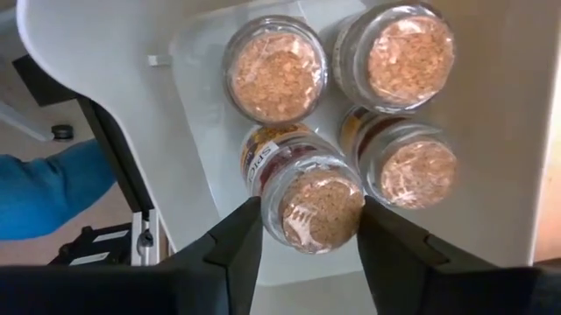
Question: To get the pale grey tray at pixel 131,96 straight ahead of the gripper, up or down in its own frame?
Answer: up

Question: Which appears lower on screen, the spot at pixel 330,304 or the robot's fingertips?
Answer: the spot at pixel 330,304

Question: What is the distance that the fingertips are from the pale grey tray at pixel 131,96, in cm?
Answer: 8.3 cm

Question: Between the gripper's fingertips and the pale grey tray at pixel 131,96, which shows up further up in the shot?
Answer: the pale grey tray at pixel 131,96

